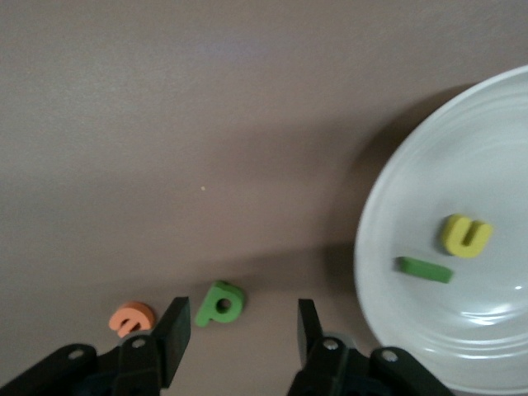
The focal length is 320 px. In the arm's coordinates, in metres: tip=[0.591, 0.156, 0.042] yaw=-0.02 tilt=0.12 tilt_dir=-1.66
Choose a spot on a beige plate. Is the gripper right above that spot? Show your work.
Beige plate: pixel (374, 247)
Spot straight below the gripper: (249, 275)
Gap right in the picture ≈ 0.076 m
Gap up in the picture ≈ 0.024 m
Picture right, in the arm's axes = (cos(yaw), sin(yaw)) = (cos(-0.02), sin(-0.02)) = (1.000, -0.020)
Picture up, in the arm's axes = (-sin(yaw), cos(yaw)) = (0.020, 1.000)
Move = gap right * picture right + gap up * picture up = 0.076 * (1.000, -0.020) + 0.024 * (0.020, 1.000) = (0.076, 0.022) m
Goal = tip + move = (0.591, 0.156) + (0.076, 0.022) = (0.667, 0.178) m
Length of the move = sqrt(0.076^2 + 0.022^2) = 0.079 m
Lined up (within 0.02 m)? 0.079 >= 0.02, so no
